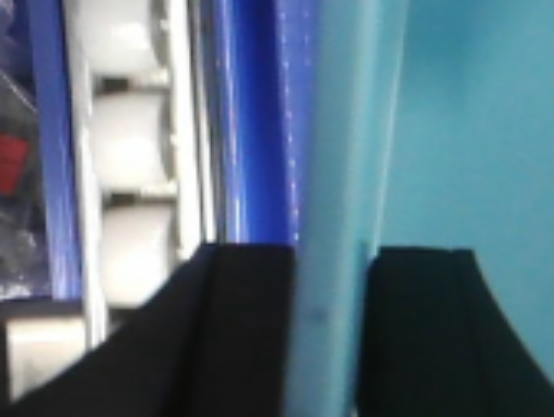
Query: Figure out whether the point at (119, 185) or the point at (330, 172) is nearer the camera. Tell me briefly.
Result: The point at (330, 172), by the look of it.
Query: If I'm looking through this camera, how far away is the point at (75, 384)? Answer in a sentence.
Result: That's 0.087 m.
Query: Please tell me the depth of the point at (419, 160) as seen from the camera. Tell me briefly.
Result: Somewhere near 0.211 m.
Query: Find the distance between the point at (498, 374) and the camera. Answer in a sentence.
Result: The depth is 0.093 m.
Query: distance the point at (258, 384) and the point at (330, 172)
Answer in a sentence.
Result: I'd say 0.022 m.
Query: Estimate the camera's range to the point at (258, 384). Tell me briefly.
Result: About 0.091 m from the camera.
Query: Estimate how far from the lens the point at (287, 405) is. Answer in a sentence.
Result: Its depth is about 0.088 m.
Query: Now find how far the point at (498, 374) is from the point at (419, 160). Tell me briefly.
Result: Best guess: 0.122 m.
